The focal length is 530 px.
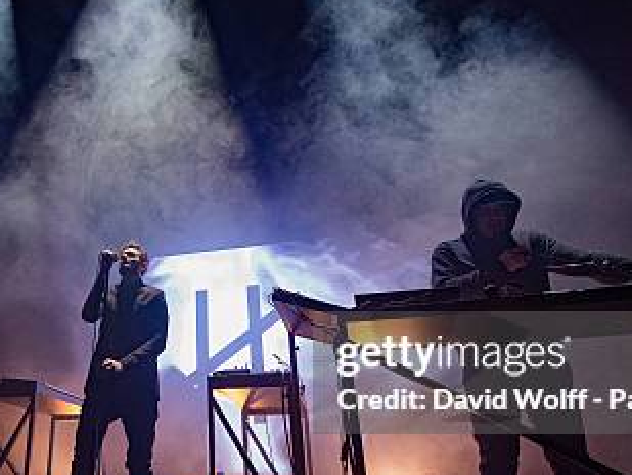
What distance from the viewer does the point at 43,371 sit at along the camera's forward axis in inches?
229

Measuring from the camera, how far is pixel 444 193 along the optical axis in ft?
20.2

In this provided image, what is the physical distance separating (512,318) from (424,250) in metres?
4.07

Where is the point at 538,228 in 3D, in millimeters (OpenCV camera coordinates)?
(2132, -95, 5910)

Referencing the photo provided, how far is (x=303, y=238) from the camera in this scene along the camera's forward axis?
647 cm

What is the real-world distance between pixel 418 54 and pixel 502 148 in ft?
4.62

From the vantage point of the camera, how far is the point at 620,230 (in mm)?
5738

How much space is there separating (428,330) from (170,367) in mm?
4432

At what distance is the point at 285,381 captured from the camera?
3588 mm

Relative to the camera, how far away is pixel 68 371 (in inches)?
228

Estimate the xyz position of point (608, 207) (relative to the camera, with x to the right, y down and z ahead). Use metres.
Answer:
(2.69, -0.29, 5.81)

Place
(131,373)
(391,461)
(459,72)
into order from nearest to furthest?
(131,373) → (391,461) → (459,72)

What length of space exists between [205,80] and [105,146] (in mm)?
1570

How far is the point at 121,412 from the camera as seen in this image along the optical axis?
121 inches

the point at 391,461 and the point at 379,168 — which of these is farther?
the point at 379,168

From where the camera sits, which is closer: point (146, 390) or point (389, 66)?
point (146, 390)

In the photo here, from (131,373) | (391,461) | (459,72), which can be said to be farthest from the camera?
(459,72)

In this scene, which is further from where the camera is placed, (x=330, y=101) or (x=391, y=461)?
(x=330, y=101)

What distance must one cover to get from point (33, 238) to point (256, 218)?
2.94 metres

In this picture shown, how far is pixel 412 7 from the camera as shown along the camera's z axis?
21.0 feet

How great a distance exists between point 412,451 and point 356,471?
3765 millimetres

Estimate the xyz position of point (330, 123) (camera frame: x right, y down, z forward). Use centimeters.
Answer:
(13, -138, 664)

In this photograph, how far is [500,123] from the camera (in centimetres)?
618
